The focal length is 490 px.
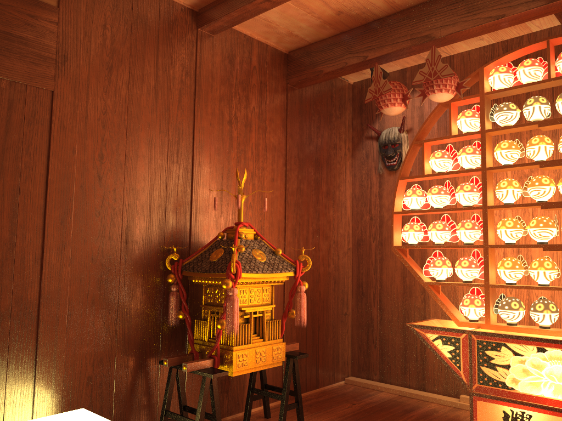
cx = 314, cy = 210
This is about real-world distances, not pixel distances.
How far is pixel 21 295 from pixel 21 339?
0.64 ft

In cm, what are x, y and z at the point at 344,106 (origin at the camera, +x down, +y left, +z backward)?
(-89, -26, -414)

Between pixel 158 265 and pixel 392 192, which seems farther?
pixel 392 192

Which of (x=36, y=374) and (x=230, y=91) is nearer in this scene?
(x=36, y=374)

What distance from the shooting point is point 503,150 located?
106 inches

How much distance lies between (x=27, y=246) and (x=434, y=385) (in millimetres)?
2775

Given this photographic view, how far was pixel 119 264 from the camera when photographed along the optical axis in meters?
2.54

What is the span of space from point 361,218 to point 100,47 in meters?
2.34

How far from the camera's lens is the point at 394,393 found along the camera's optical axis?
3.60 metres

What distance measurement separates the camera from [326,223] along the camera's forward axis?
3.87 metres

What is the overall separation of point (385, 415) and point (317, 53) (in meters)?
2.48

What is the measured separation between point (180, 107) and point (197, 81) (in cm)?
22

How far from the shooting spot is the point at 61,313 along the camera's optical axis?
7.53ft

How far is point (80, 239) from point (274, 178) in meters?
1.41

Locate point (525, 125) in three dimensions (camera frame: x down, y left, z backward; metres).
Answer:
(-0.46, -1.15, -2.64)

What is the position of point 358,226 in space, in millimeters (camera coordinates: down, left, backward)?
(132, -367, -4079)

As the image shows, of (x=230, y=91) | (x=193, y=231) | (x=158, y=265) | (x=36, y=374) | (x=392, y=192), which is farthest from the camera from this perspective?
(x=392, y=192)

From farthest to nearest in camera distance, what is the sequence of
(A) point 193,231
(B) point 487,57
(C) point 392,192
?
(C) point 392,192 → (B) point 487,57 → (A) point 193,231

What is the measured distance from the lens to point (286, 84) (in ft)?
11.8

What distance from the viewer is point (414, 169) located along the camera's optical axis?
12.4 ft

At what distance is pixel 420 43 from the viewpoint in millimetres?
2891

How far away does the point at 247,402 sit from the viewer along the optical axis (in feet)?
9.60

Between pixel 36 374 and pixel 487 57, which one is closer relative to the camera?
pixel 36 374
